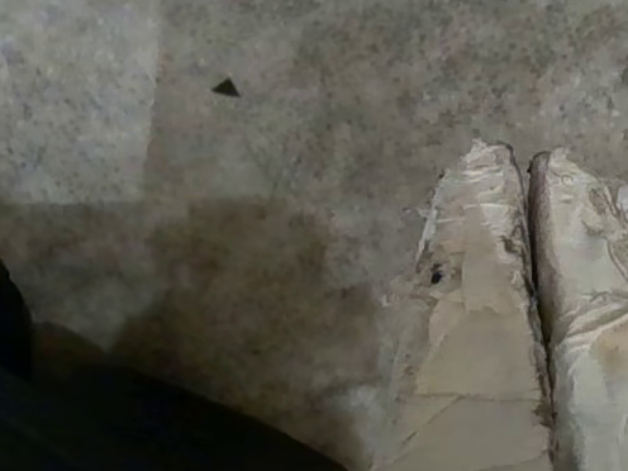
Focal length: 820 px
- I want to know how far the spot at (x=28, y=439) is from the camera.
- around 33.7 cm
- Give me the direct distance from the spot at (x=324, y=118) to the spot at (x=196, y=144).
- around 7.7 cm
- Say the depth of the spot at (x=502, y=36).
- around 42.5 cm
- The spot at (x=196, y=144) or the spot at (x=32, y=398): which one is nearer the camera?
- the spot at (x=32, y=398)
- In this picture, how far from the camera is the spot at (x=324, y=118)?
- around 46.2 cm
- how far away is the spot at (x=153, y=41) from the camera in this shot
- around 46.7 cm
- What's the camera's distance to the spot at (x=222, y=14)?
- around 45.4 cm
